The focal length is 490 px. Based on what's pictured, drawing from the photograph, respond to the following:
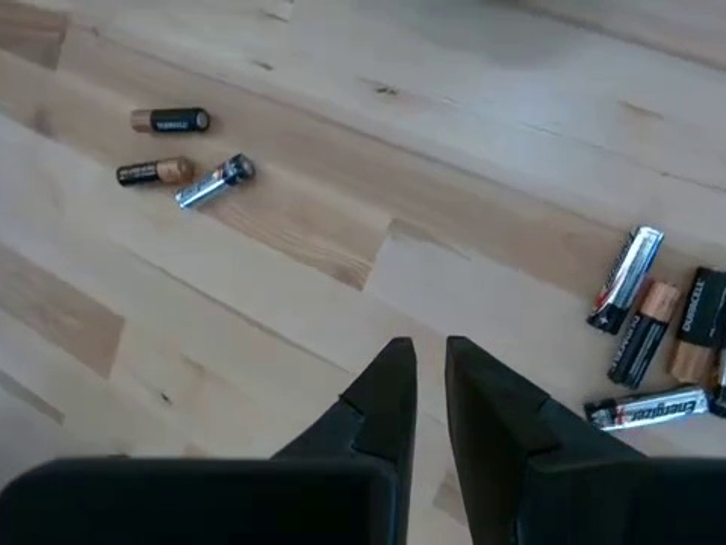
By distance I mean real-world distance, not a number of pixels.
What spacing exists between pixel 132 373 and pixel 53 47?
8.96 inches

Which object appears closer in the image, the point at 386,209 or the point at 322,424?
the point at 322,424

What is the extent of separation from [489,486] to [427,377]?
181 mm

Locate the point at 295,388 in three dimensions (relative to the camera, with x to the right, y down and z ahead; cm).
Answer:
(-3.8, 6.7, 28.5)

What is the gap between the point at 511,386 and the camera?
79 millimetres

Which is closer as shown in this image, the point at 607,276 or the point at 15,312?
the point at 607,276

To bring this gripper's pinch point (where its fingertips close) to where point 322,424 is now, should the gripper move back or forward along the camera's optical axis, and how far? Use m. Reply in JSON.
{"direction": "back", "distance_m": 0.041}

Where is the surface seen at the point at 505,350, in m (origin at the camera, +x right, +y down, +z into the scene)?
(0.070, 0.038, 0.241)

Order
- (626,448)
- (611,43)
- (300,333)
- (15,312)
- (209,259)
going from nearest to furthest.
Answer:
(626,448) < (611,43) < (300,333) < (209,259) < (15,312)

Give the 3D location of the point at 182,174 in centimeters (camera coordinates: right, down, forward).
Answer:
(-10.7, -5.8, 29.7)

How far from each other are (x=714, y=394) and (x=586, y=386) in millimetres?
51

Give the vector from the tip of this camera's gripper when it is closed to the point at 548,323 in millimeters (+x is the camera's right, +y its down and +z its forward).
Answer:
(74, 4, 124)

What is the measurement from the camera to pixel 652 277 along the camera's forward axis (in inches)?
8.45

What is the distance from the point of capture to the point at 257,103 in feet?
0.936

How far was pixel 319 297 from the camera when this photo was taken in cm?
27.7

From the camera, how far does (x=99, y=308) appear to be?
33.9 centimetres

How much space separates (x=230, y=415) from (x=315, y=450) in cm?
26.2

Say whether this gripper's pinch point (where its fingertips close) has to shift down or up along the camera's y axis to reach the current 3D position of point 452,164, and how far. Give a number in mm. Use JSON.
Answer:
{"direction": "up", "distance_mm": 74}

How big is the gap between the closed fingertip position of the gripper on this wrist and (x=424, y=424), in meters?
0.162

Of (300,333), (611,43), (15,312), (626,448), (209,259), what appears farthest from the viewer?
(15,312)

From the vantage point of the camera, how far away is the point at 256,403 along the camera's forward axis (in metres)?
0.296

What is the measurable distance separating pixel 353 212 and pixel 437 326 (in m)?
0.075

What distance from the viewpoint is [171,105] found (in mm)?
308

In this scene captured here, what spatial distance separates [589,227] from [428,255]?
77 mm

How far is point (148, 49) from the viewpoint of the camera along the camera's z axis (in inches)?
12.30

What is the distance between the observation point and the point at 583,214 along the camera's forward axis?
0.736 ft

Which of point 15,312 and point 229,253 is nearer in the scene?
point 229,253
